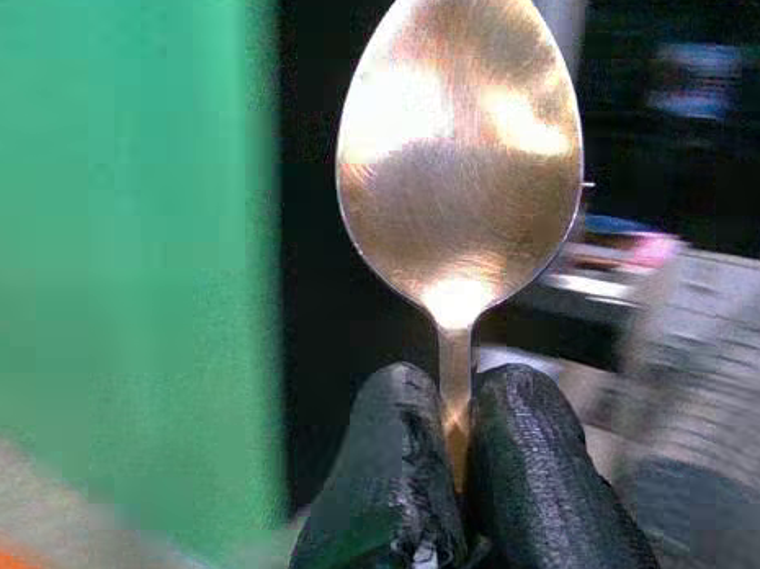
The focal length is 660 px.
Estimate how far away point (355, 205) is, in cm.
11.9
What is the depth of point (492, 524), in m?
0.067
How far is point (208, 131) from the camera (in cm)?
20.9
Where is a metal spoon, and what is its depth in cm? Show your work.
Location: (460, 175)
Opposite edges: (338, 171), (549, 259)
Apparent size = √((549 − 338)² + (259 − 171)²) = 229 px
True size ≈ 4.1 cm
Depth = focal length × true size / apparent size = 660 × 4.1 / 229 = 11.8 cm
